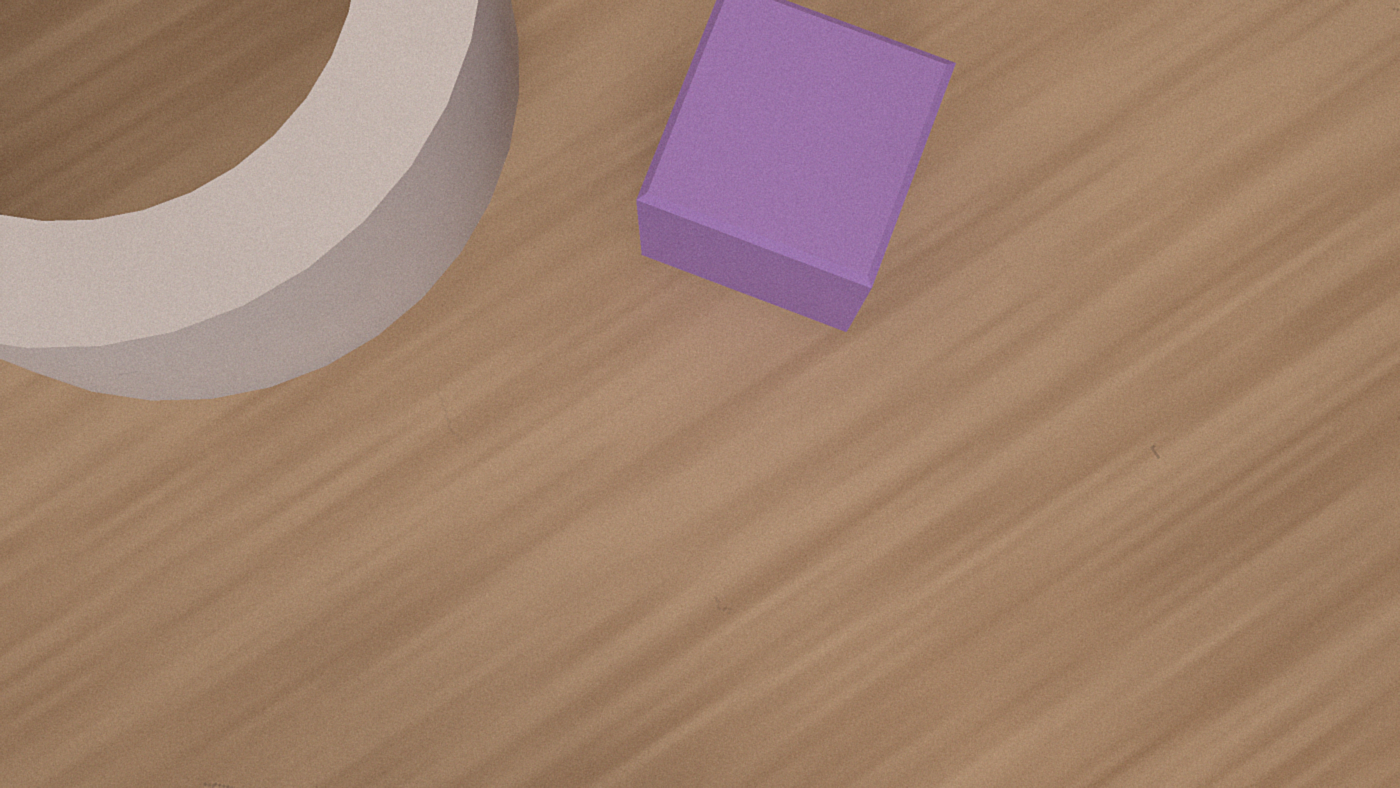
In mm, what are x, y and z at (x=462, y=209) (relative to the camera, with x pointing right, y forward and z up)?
(-37, 240, 29)

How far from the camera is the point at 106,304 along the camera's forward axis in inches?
7.96

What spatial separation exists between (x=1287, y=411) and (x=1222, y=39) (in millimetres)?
64

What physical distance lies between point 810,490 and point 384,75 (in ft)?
0.30

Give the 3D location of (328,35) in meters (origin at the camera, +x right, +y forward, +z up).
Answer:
(-0.062, 0.258, 0.060)

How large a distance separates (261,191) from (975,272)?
114 mm

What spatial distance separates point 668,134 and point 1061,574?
94 mm

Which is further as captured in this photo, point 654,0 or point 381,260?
point 654,0

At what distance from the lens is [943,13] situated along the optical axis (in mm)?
260

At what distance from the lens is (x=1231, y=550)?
0.25 m

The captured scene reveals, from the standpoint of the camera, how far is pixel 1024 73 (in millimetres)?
259

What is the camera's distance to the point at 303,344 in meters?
0.23

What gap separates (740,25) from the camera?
22.2cm

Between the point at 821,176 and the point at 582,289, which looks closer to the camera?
the point at 821,176

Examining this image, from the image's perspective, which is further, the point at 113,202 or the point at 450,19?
the point at 113,202

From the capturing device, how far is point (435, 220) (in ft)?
0.76

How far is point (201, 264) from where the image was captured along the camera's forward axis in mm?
203
